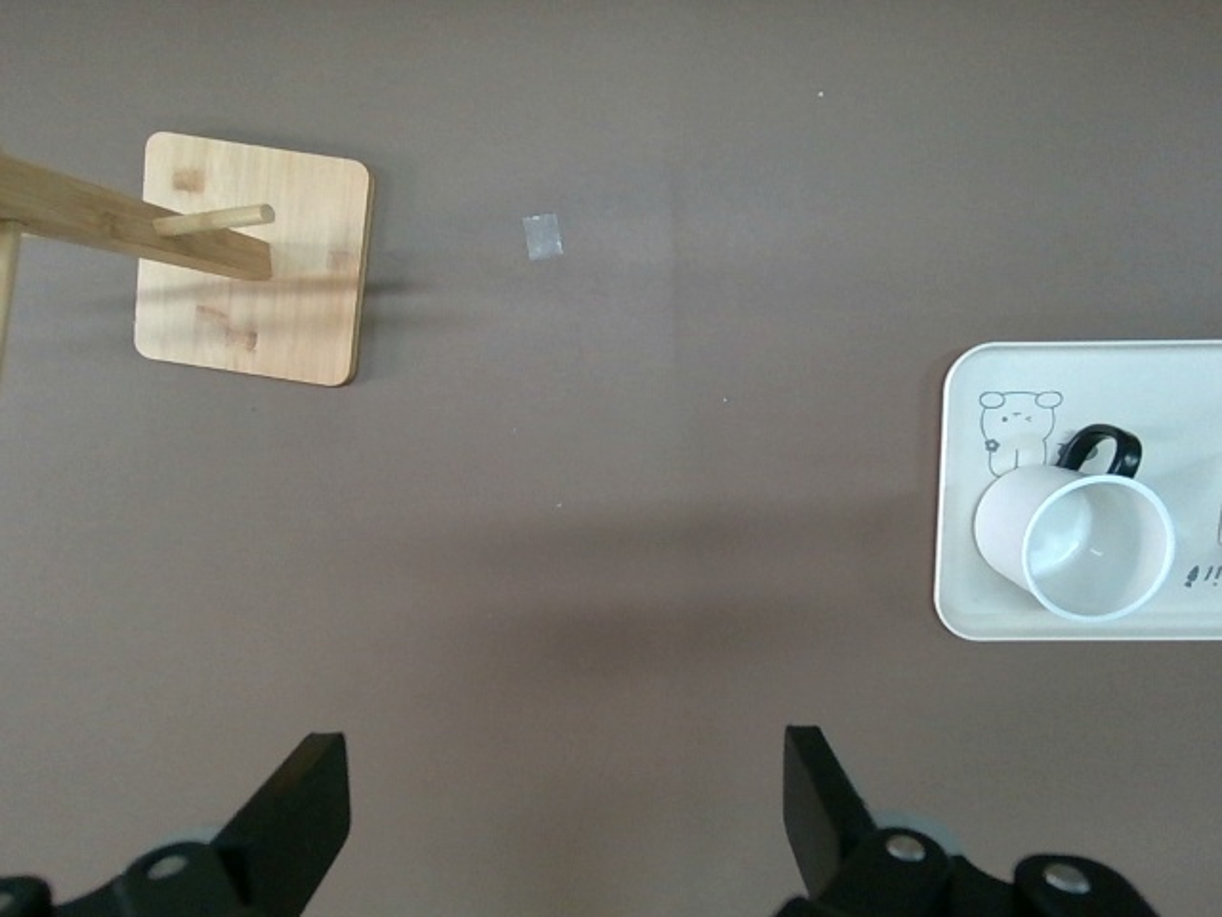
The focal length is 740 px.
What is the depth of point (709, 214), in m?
0.521
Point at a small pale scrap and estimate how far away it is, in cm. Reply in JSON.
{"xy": [541, 228], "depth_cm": 52.5}
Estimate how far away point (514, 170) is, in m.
0.521
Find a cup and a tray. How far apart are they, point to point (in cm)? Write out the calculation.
Cup: at (1079, 539), depth ≈ 54.4 cm
Tray: at (1016, 400), depth ≈ 52.9 cm
Difference in the image plane ≈ 11.6 cm
Depth difference = 54.4 - 52.9 = 1.5 cm
Distance = sqrt(difference in the image plane^2 + depth difference^2) = sqrt(11.6^2 + 1.5^2) = 11.7 cm
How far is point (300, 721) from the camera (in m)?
0.579
